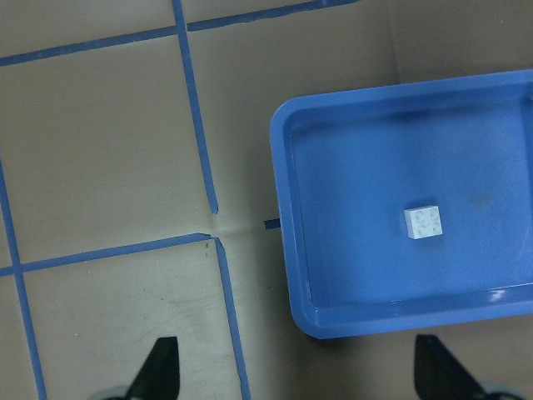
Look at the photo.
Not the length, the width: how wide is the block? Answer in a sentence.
From the image, the width of the block is estimated at 3.7cm.
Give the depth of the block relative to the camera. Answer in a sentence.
Looking through the camera, the block is about 42.9cm away.
